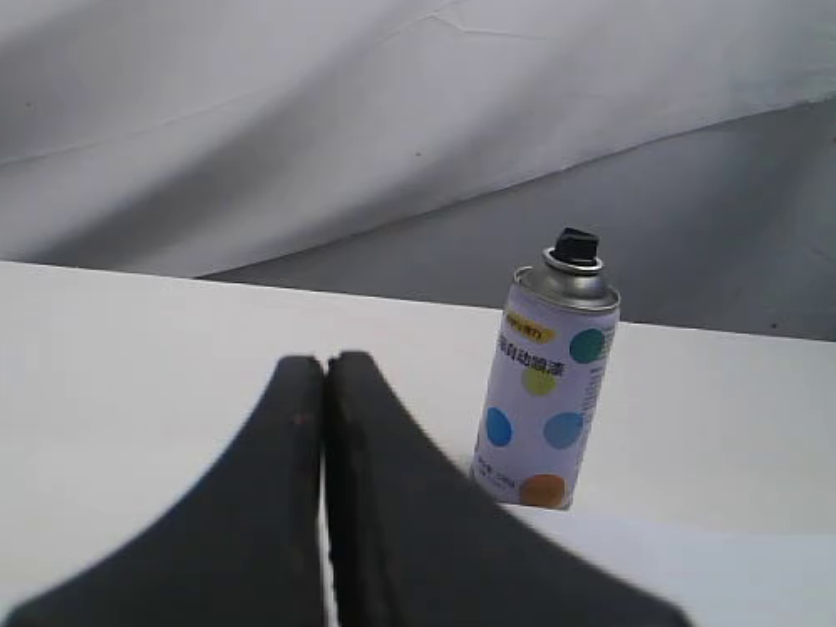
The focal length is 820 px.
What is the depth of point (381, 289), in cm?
101.9
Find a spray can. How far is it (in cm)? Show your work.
Position in the image: (550, 396)
Endpoints: (495, 355), (602, 382)
Span in the image = √((602 - 495)² + (382 - 355)²) = 110 px
Real span ≈ 5.8 cm
Depth = focal length · real span / span in the image = 820 · 5.8 / 110 = 43.2 cm
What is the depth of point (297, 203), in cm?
95.9
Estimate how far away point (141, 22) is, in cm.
87.3
